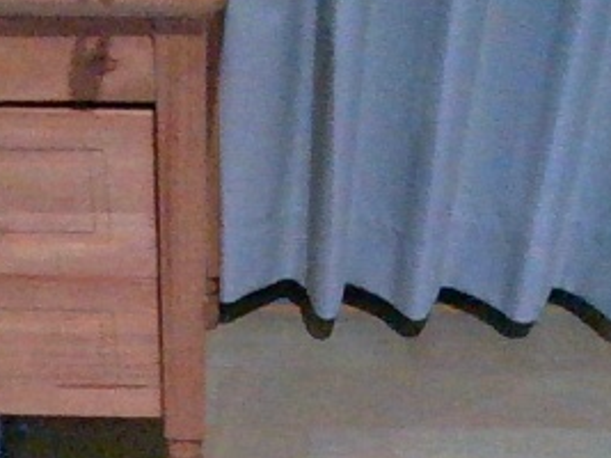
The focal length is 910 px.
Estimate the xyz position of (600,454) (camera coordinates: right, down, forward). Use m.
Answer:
(0.333, 0.255, 1.034)

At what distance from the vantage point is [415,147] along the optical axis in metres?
1.05

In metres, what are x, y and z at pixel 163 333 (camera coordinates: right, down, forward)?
(-0.126, 0.092, 0.800)

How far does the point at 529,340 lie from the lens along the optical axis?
48.04 inches

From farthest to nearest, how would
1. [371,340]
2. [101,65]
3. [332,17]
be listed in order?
[371,340] > [332,17] > [101,65]

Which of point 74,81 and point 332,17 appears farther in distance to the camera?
point 332,17

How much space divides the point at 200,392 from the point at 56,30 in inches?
13.29

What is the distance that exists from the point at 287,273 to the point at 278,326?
0.14 m

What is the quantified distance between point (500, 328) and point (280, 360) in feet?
0.94

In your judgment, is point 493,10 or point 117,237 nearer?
point 117,237

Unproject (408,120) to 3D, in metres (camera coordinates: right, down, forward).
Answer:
(0.111, -0.117, 1.048)

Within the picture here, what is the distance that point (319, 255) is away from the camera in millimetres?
1068

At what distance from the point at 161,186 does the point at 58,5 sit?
15.8 centimetres

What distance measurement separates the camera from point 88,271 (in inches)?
30.45

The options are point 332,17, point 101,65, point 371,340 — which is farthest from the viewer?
point 371,340

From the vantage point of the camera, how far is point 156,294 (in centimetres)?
78.7

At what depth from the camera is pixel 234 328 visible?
1.22m

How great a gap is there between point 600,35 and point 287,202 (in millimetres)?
371

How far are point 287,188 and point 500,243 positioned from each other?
0.844 feet

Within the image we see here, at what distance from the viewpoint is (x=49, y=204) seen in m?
0.75

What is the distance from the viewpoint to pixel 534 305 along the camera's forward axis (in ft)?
3.58

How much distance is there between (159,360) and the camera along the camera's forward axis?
812mm

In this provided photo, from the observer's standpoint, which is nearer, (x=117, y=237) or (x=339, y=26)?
(x=117, y=237)
